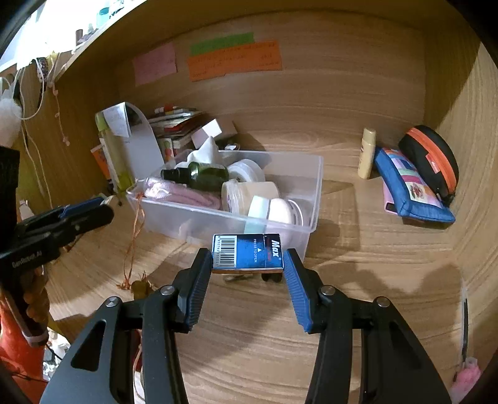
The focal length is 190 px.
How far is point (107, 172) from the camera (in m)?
0.420
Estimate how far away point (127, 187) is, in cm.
40.8
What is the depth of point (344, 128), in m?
0.335
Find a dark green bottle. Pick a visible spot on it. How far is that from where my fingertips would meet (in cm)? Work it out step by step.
Where the fingertips would meet: at (247, 259), depth ~ 12.9 cm
Dark green bottle: at (203, 177), depth ~ 24.9 cm
Ahead = object depth - fingertip depth = 24.9 - 12.9 = 12.0 cm
Right of the fingertips ~ -5.8 cm
Down from the fingertips ~ -7.5 cm
Distance = sqrt(ahead**2 + right**2 + down**2) = sqrt(12.0**2 + (-5.8)**2 + (-7.5)**2) = 15.3 cm
